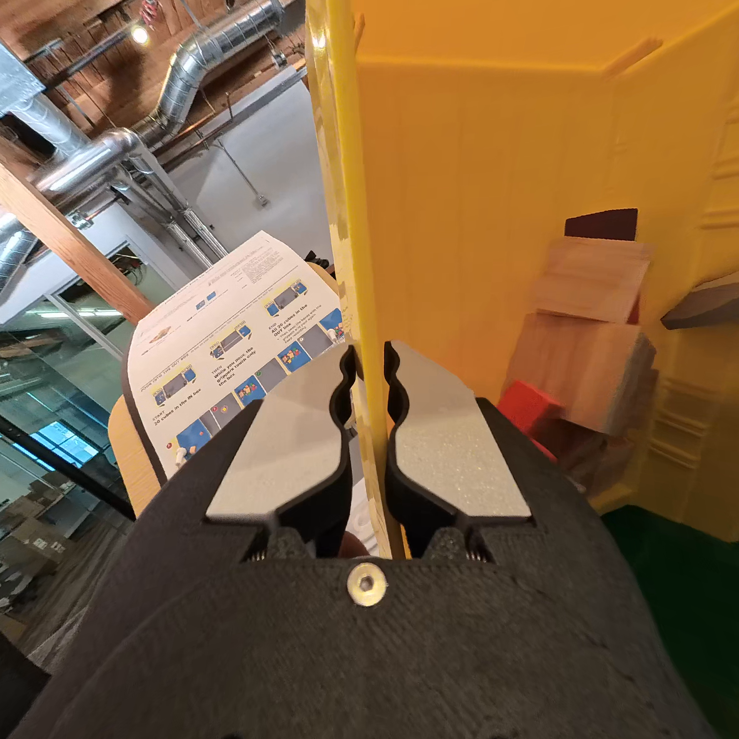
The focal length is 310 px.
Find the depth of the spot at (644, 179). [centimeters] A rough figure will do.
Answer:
18 centimeters
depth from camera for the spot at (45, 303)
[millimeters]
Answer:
3241 millimeters
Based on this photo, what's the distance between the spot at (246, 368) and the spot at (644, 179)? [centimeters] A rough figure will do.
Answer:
38 centimeters
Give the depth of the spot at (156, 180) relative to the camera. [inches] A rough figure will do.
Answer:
114 inches
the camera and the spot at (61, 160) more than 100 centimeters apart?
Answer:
Yes
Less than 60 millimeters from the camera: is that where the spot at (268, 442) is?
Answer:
No
